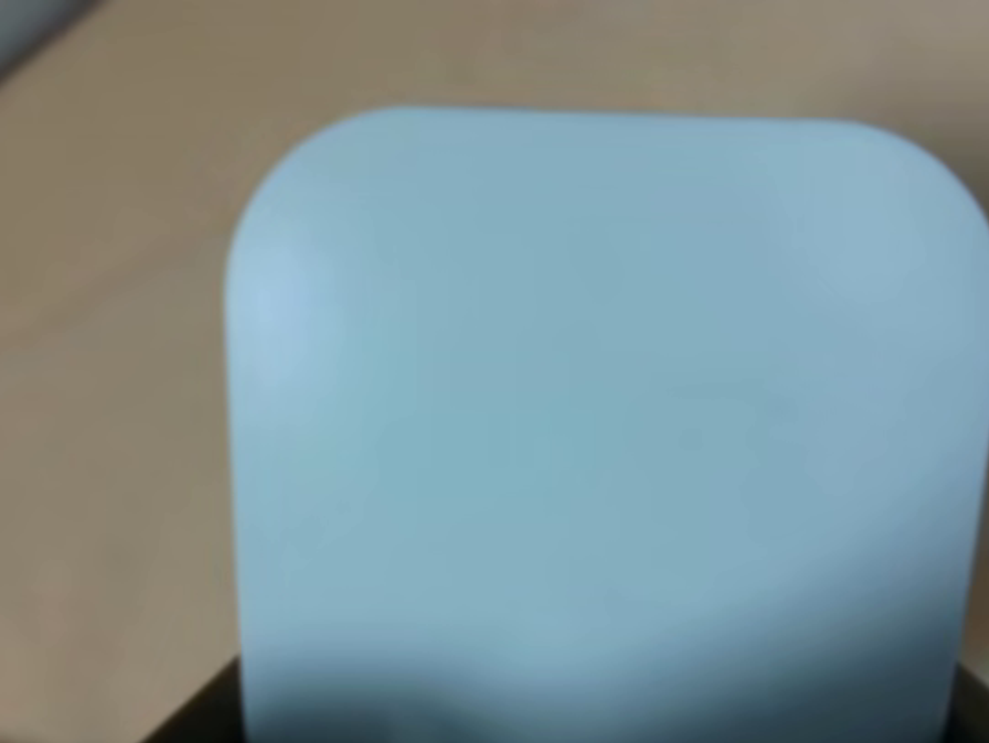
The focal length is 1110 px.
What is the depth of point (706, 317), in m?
0.08
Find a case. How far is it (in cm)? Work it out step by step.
Pixel: (606, 458)
Edges: (234, 493), (982, 493)
Span in pixels = 982 - 234 = 748 px
Real span: about 5.7 cm
Distance = focal length * real span / span in pixels = 1110 * 5.7 / 748 = 8.5 cm
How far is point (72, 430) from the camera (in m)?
0.27
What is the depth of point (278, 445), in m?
0.08
